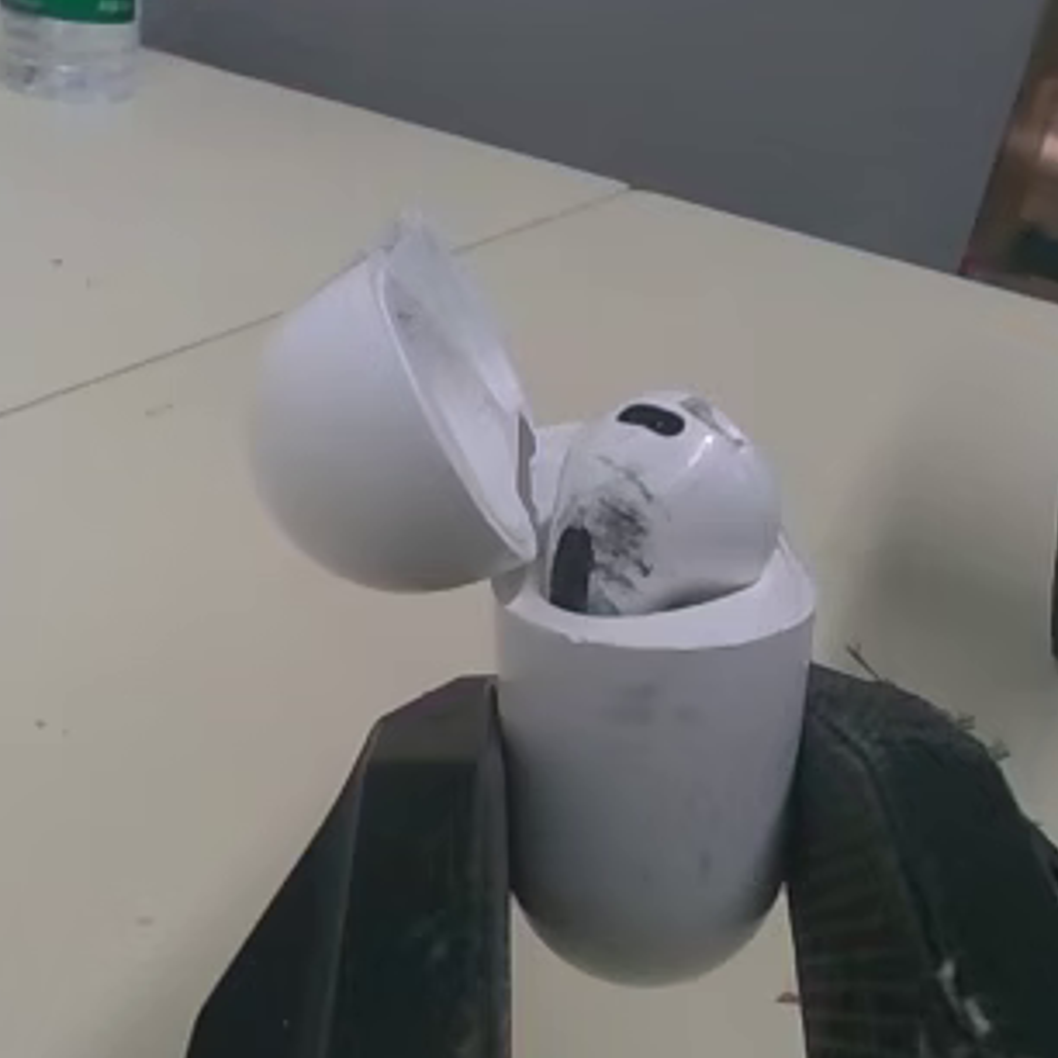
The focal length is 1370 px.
[INFO] camera depth of the seated earbud seen at (655, 503) (m): 0.08
